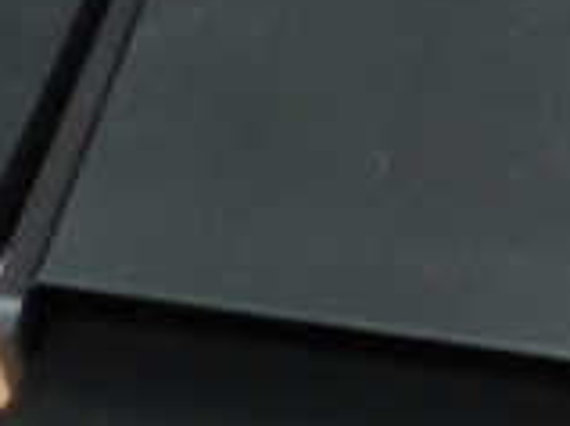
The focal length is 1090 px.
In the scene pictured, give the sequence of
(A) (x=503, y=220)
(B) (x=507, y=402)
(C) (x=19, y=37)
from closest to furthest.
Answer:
(B) (x=507, y=402) < (A) (x=503, y=220) < (C) (x=19, y=37)

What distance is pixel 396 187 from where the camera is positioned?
0.18 metres

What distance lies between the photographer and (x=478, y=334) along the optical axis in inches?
6.33

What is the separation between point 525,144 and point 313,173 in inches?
1.44

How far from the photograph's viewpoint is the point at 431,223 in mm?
174

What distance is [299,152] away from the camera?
0.602ft

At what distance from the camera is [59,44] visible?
0.20m

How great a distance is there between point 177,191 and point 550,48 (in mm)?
75

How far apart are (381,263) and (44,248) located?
0.171ft

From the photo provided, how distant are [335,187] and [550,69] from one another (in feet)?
0.16

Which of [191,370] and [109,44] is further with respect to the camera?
[109,44]

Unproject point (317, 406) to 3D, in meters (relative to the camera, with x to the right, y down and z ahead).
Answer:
(0.004, 0.027, 0.152)

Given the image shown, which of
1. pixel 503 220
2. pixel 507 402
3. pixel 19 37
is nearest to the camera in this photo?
pixel 507 402

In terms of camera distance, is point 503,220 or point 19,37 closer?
point 503,220

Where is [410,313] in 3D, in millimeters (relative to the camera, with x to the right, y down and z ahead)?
(19, 15, 163)

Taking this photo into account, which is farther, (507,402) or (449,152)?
(449,152)

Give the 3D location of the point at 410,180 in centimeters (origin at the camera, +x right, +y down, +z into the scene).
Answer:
(2.1, -0.5, 18.0)

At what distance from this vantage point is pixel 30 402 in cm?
15.1

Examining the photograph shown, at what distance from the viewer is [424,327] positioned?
162mm

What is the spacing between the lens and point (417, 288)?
0.17 meters

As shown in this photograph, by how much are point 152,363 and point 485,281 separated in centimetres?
5.2

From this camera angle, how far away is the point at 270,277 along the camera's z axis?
16.7 cm

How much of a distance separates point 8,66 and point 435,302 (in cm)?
8.6
